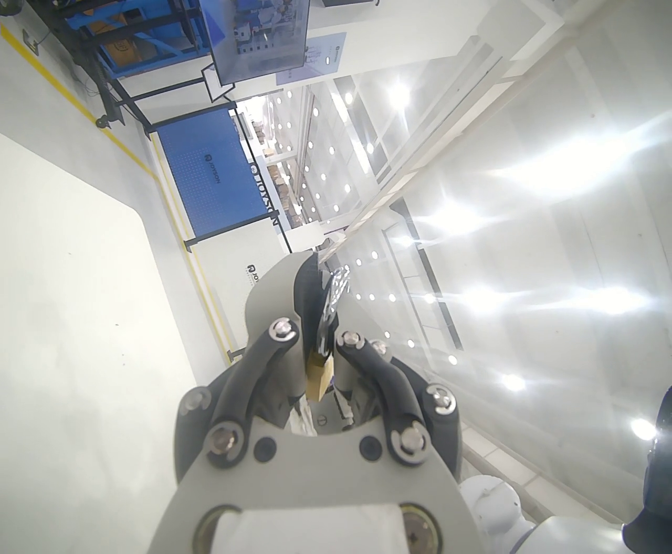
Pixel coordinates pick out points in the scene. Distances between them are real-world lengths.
(1) Find the distance between the spot at pixel (526, 254) and the spot at pixel (397, 17).
Solution: Roughly 3.79 m
(2) Where along the depth axis is the spot at pixel (526, 254), counting from the camera?
Solution: Roughly 3.84 m
(3) Would the spot at pixel (589, 215) be farther from the viewpoint than the spot at pixel (492, 336)?
Solution: Nope
